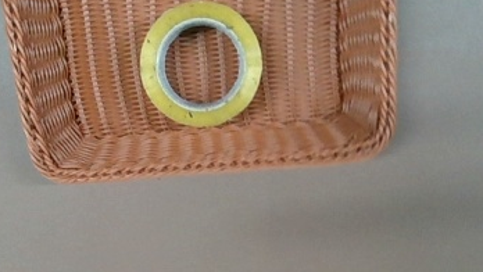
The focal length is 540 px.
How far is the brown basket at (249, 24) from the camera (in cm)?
48.1
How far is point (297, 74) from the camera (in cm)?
53.9
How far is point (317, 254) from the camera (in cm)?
59.0
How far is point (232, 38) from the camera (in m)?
0.499
